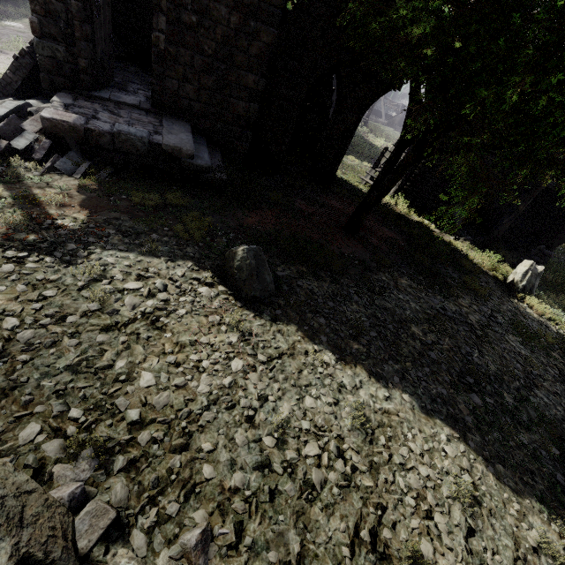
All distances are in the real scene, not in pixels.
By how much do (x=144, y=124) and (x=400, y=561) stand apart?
1051cm

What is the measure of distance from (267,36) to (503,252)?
48.7 feet

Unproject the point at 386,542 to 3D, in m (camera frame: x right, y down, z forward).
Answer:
(1.16, 2.91, 3.17)

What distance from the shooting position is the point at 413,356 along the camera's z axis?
5961 mm

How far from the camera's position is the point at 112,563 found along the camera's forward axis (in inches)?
89.2

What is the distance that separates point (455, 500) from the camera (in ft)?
12.6

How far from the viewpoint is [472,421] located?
505 centimetres

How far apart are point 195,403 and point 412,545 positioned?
9.43 feet

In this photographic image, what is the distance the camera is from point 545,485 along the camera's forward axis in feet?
15.2

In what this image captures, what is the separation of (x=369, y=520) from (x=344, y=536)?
391 mm

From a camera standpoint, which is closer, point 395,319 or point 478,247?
point 395,319

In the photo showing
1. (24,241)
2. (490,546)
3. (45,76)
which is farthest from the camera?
(45,76)

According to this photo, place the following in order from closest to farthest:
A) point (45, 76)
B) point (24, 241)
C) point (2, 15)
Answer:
point (24, 241) < point (45, 76) < point (2, 15)

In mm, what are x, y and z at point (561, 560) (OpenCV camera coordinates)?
(3643, 3620, 3684)

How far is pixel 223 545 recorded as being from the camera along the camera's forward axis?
2660 millimetres

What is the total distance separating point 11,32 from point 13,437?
73.2 ft

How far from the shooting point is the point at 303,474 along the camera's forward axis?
3373 mm

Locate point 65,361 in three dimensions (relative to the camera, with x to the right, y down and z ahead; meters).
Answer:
(-2.63, 0.96, 3.43)

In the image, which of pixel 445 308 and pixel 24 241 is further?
pixel 445 308

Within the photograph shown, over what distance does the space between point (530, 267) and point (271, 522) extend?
13.3 metres

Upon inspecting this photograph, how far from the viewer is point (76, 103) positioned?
7.60 meters

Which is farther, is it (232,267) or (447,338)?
(447,338)

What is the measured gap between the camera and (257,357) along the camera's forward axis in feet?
14.6
